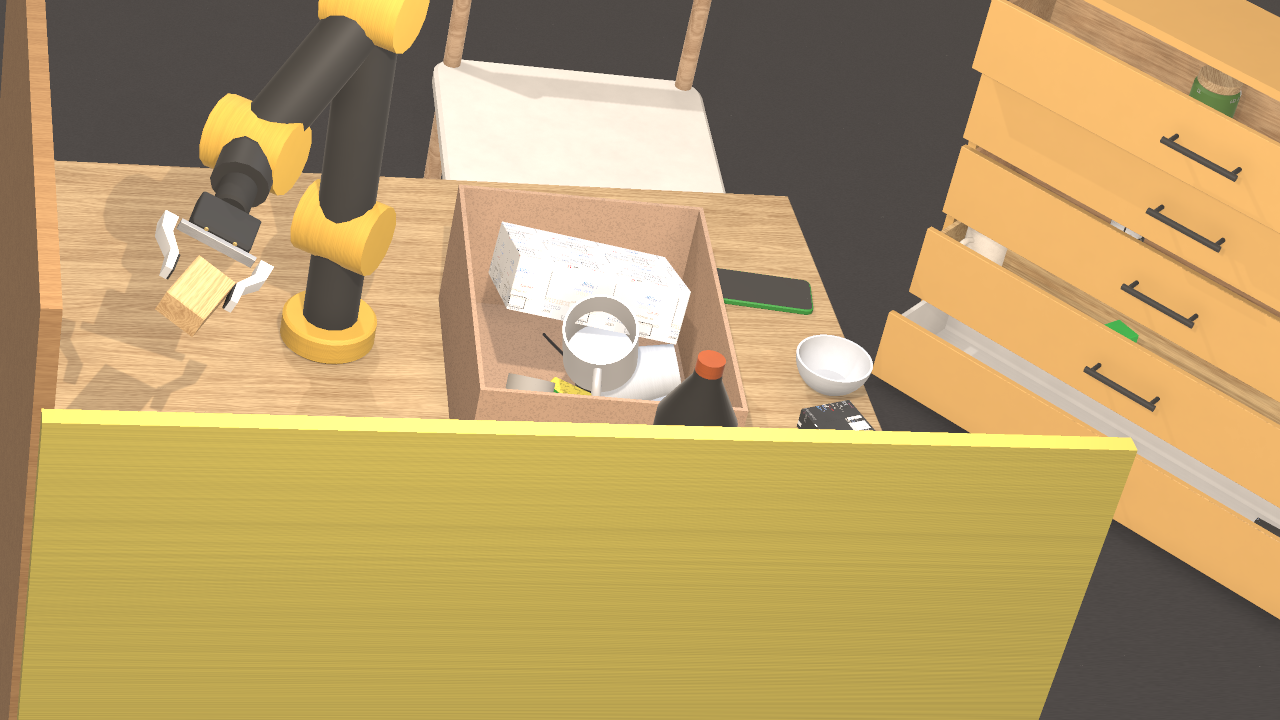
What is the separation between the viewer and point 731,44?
5.75 metres

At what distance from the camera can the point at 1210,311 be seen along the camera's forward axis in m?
4.53

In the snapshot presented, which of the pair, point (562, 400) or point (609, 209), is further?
point (609, 209)

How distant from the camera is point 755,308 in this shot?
3.64 metres

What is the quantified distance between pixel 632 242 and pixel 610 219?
45mm

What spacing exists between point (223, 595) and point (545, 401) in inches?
21.69

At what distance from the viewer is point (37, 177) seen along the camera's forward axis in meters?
2.78

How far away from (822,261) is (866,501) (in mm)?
2415

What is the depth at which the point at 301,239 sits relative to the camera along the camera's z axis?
3314 mm

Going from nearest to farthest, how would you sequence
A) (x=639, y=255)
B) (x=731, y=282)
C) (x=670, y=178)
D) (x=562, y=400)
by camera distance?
(x=562, y=400) → (x=639, y=255) → (x=731, y=282) → (x=670, y=178)

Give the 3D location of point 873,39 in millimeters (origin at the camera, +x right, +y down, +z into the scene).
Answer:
(477, -655, 5875)

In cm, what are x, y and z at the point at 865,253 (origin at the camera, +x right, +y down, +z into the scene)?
(41.0, -19.4, 522.6)

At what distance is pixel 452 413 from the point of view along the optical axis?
130.82 inches

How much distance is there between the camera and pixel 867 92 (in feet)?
18.69

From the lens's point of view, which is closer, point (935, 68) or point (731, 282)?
point (731, 282)

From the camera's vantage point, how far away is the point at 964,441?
109.14 inches

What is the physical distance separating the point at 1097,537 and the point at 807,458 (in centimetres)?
34.0
